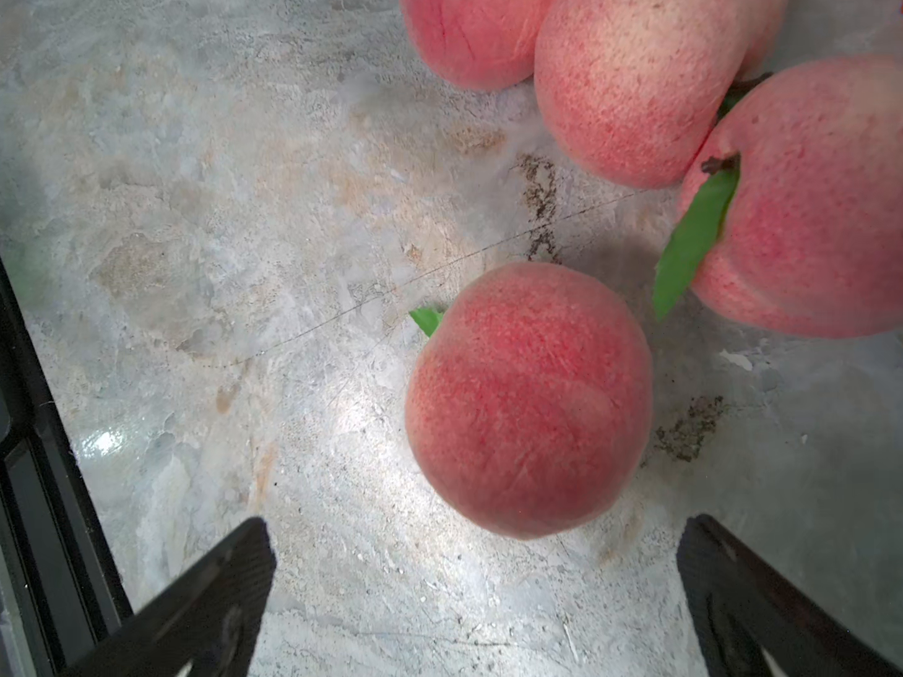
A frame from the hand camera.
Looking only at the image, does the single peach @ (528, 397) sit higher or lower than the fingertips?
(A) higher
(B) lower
(A)
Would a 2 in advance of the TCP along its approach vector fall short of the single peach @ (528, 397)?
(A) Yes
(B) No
(B)
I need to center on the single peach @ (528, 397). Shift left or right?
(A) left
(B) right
(B)
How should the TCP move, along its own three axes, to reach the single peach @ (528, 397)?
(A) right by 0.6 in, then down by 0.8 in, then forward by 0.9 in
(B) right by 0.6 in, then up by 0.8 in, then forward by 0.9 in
(B)
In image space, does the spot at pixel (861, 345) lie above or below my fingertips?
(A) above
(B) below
(A)
